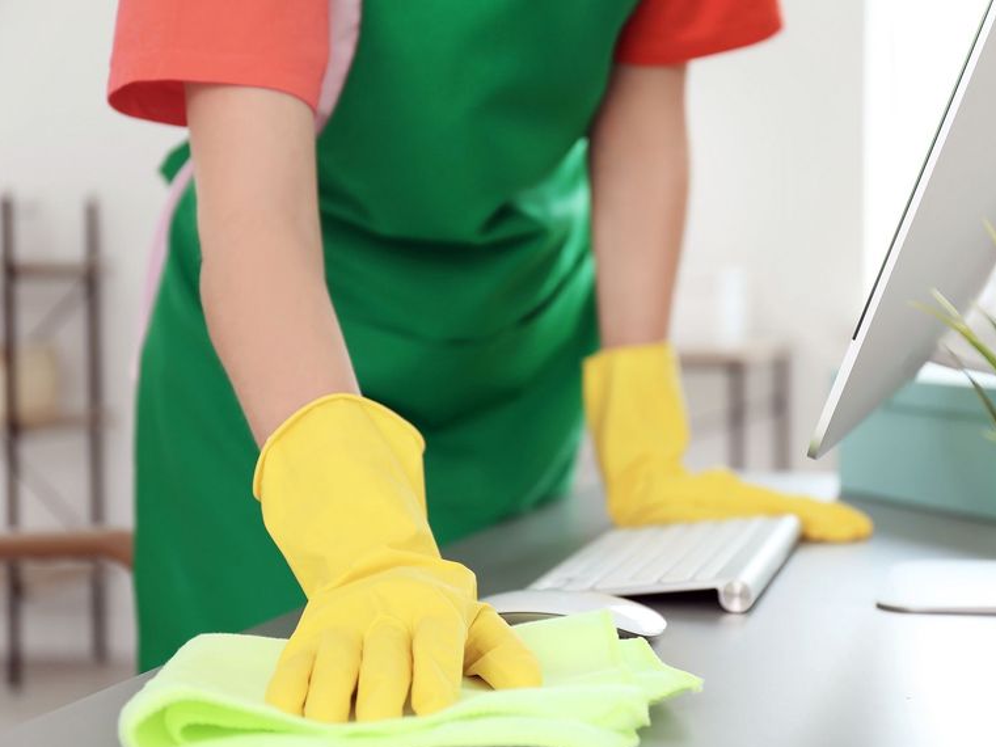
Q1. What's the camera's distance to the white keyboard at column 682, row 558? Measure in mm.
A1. about 1286 millimeters

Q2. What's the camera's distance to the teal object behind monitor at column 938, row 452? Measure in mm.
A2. about 1624 millimeters

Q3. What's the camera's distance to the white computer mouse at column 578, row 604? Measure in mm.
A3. about 1120 millimeters

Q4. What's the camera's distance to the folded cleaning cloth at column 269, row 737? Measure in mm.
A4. about 889 millimeters

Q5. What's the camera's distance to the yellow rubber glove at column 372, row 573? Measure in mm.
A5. about 1074 millimeters

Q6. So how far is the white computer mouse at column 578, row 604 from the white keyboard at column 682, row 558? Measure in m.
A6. about 0.180 meters

